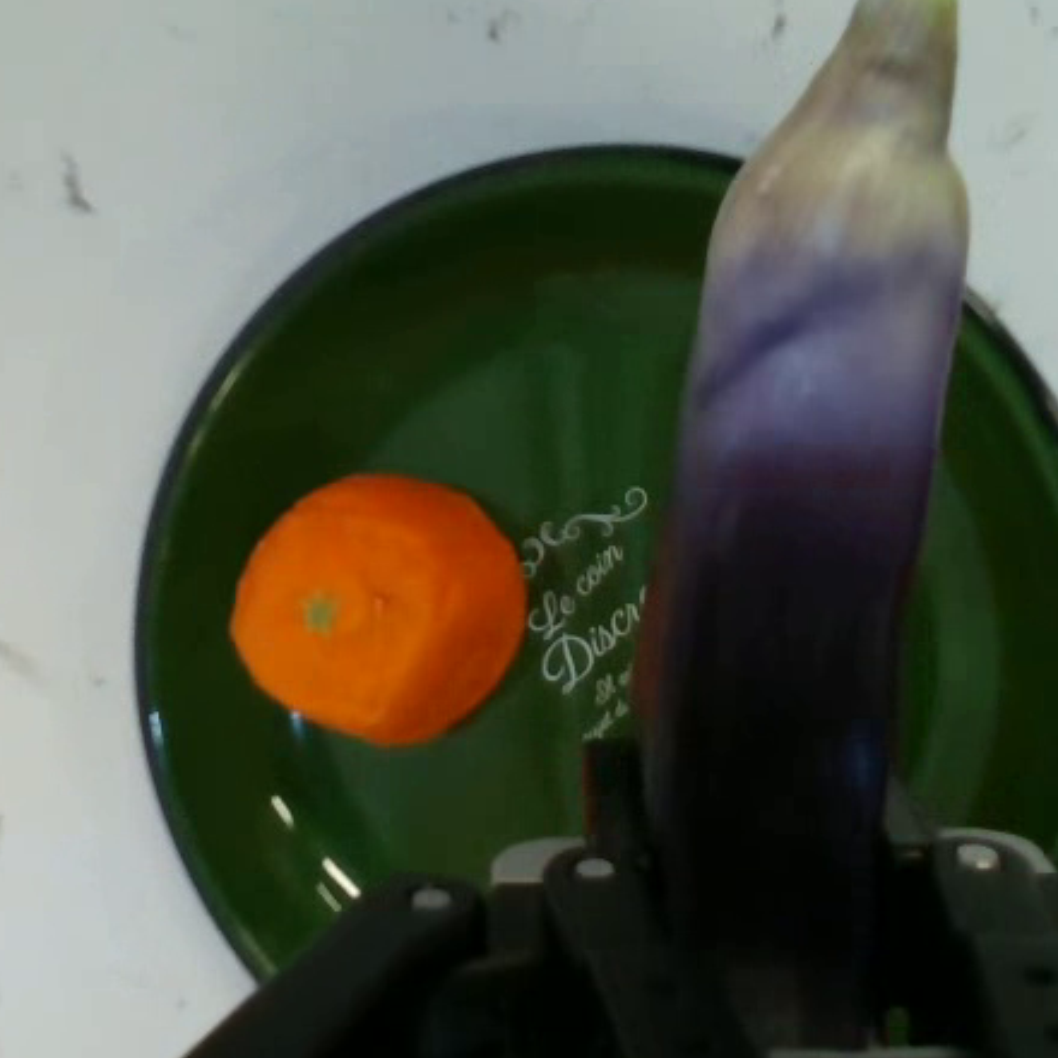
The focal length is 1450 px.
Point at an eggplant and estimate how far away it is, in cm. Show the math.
Position in the image: (809, 544)
Edges: (675, 488), (923, 520)
Size in pixels = √((923 - 675)² + (520 - 488)²) = 250 px
True size ≈ 2.3 cm
Depth = focal length · true size / size in pixels = 1450 · 2.3 / 250 = 13.3 cm
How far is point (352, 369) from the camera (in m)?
0.371
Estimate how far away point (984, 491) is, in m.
0.322
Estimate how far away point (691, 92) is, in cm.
35.3
